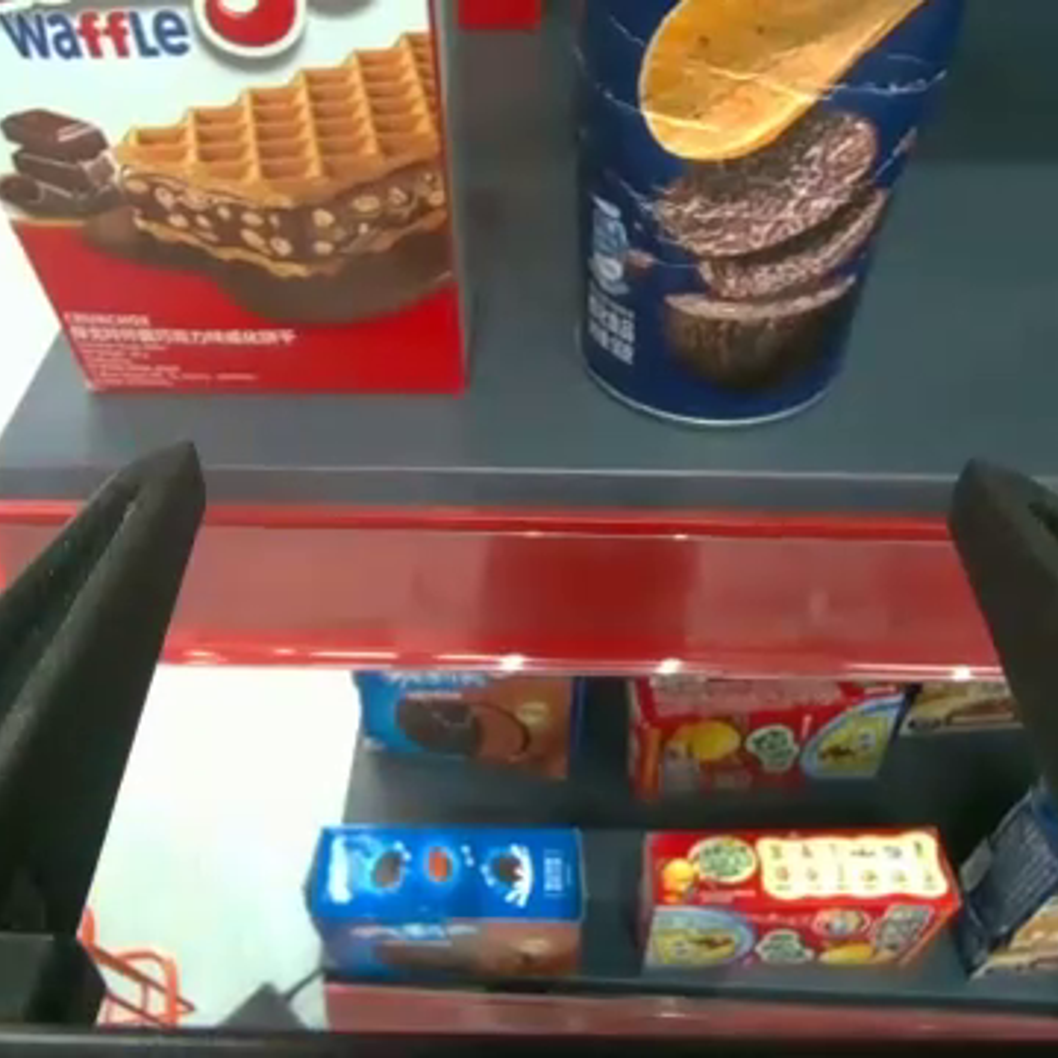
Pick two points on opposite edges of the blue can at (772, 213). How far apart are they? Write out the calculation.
Real span ≈ 6.1 cm
Opposite edges: (583, 213), (886, 213)
Span in the image = 886 - 583 = 303 px
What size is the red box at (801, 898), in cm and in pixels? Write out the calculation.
Real span ≈ 15.4 cm
Opposite edges: (644, 901), (958, 897)
Span in the image = sqrt((958 - 644)^2 + (901 - 897)^2) = 314 px
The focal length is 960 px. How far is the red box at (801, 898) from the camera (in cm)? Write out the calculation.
Depth = focal length * real span / span in the image = 960 * 15.4 / 314 = 47.1 cm
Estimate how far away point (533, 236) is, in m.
0.28
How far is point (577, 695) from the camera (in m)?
0.58
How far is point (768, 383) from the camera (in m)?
0.22
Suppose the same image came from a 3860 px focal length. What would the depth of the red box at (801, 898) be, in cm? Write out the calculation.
Depth = focal length * real span / span in the image = 3860 * 15.4 / 314 = 189.3 cm
